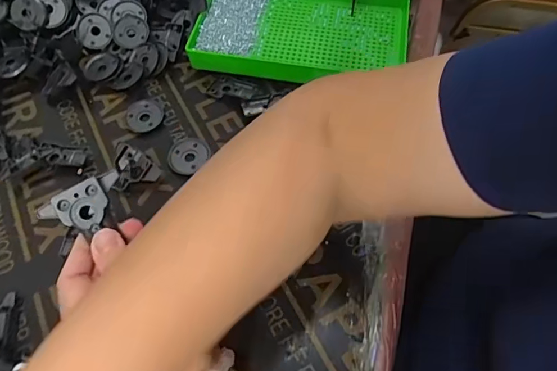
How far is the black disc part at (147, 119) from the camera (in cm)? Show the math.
Edges: (125, 116), (164, 116)
True size ≈ 4.4 cm
Apparent size = 164 - 125 = 39 px
Focal length ≈ 440 px
Depth = focal length * true size / apparent size = 440 * 4.4 / 39 = 49.6 cm
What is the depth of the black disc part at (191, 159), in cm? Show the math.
Edges: (167, 156), (210, 156)
True size ≈ 4.6 cm
Apparent size = 210 - 167 = 43 px
Depth = focal length * true size / apparent size = 440 * 4.6 / 43 = 47.1 cm
